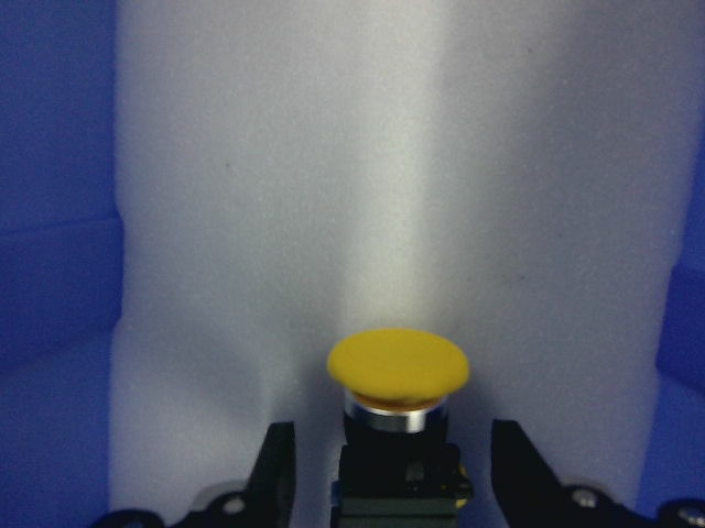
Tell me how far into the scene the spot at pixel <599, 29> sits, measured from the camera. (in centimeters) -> 15.0cm
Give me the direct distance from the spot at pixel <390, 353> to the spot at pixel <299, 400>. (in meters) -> 0.039m
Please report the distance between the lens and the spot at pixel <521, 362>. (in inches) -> 6.5in
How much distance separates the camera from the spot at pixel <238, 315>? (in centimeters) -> 16.4cm
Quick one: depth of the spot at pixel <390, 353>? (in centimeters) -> 15.0cm
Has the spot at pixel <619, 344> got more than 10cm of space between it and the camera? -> yes
